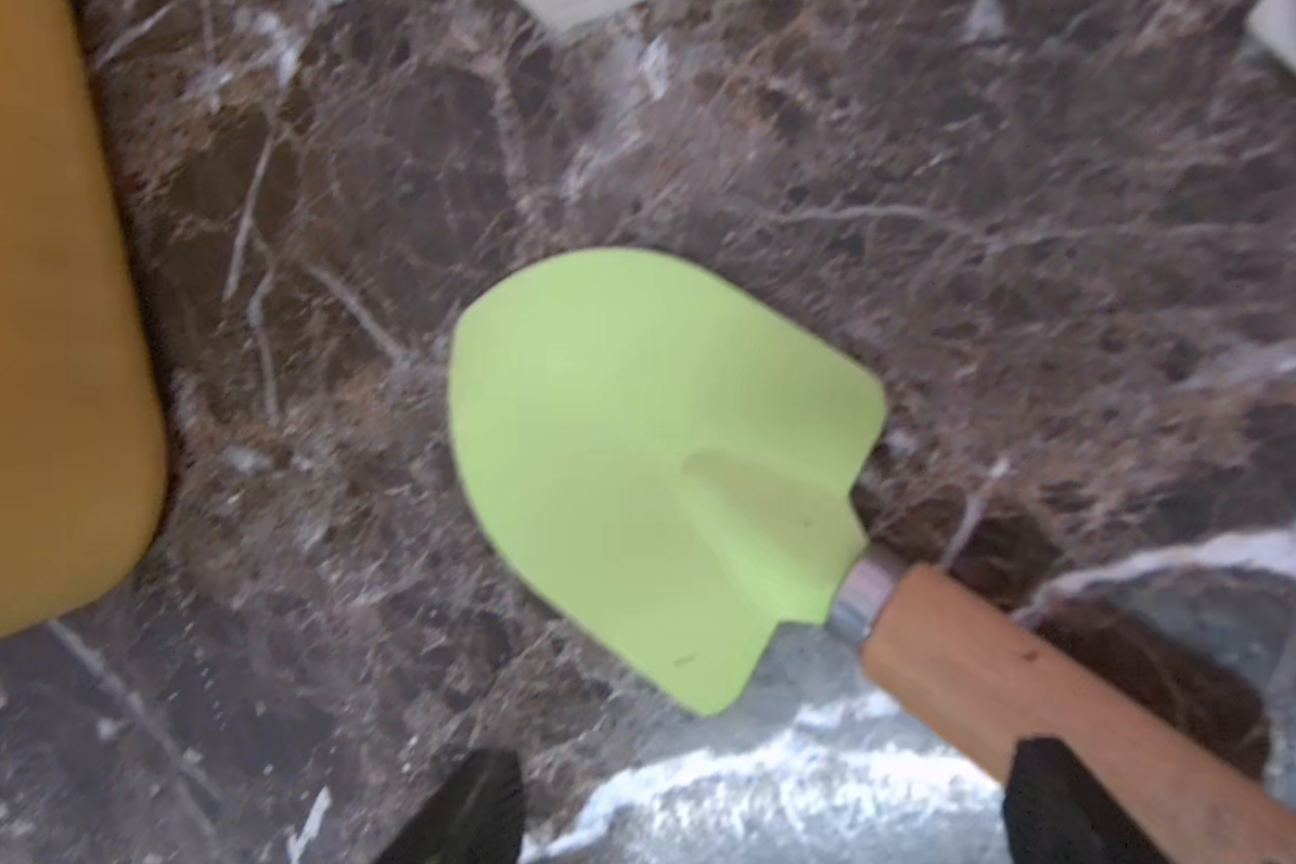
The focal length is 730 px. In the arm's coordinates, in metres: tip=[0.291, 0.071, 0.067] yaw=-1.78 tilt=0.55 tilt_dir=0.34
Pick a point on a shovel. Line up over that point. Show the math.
Shovel: at (654, 468)
Going straight down, the gripper lands at: (842, 641)
Error right in the image ≈ -0.040 m
Error up in the image ≈ 0.032 m
Image right, in the arm's axes = (cos(yaw), sin(yaw)) = (cos(-1.78), sin(-1.78)) = (-0.208, -0.978)
Image up, in the arm's axes = (-sin(yaw), cos(yaw)) = (0.978, -0.208)
Move = error right × image right + error up × image up = -0.040 × (-0.208, -0.978) + 0.032 × (0.978, -0.208) = (0.040, 0.032) m
Target = tip + move = (0.291, 0.071) + (0.040, 0.032) = (0.331, 0.103) m
Distance to move = √(0.040² + 0.032²) = 0.051 m
Lined up to begin with (within 0.02 m)? 0.051 ≥ 0.02, so no
